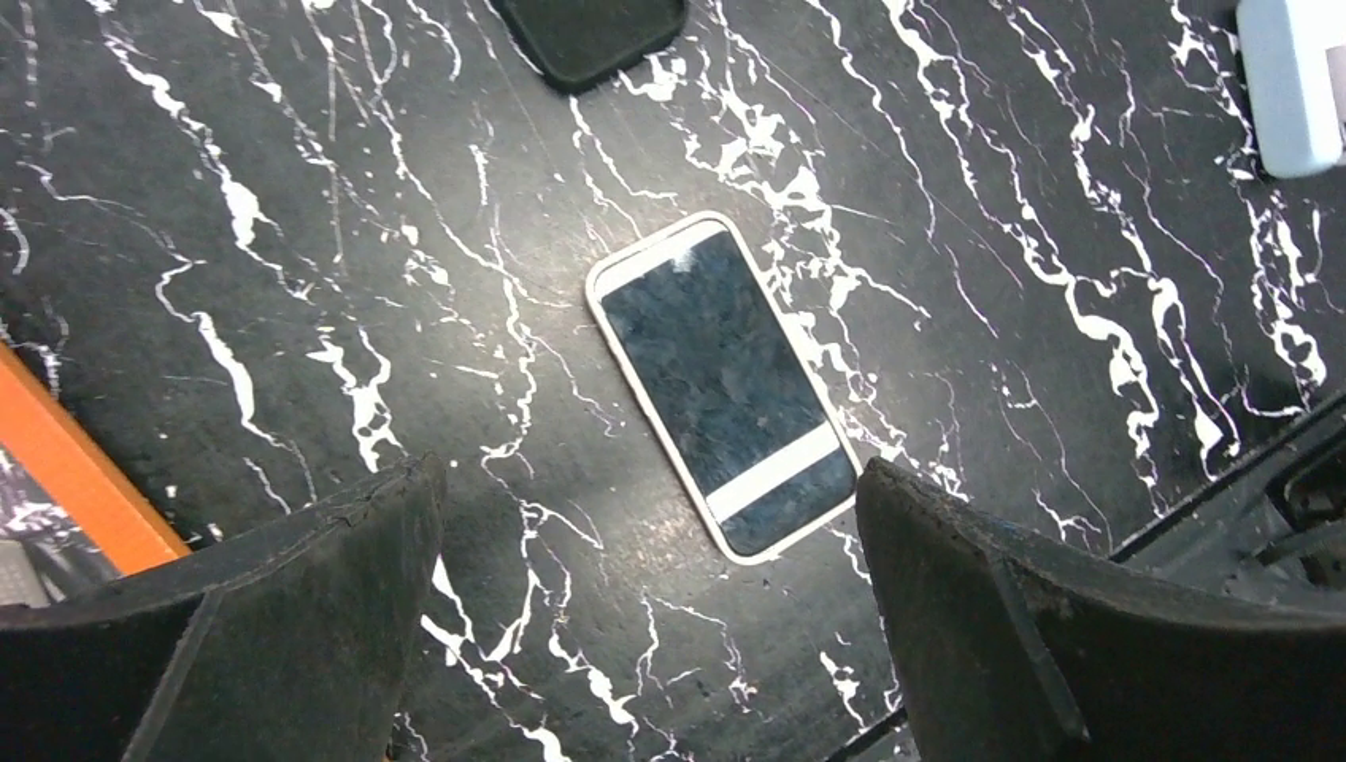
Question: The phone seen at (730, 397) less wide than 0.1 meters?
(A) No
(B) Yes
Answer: B

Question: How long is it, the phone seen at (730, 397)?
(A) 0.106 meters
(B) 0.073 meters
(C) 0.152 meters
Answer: C

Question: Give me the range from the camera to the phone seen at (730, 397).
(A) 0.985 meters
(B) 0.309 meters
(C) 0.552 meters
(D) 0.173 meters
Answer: B

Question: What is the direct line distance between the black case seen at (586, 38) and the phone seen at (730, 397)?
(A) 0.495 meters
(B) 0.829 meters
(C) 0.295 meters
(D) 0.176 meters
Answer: D

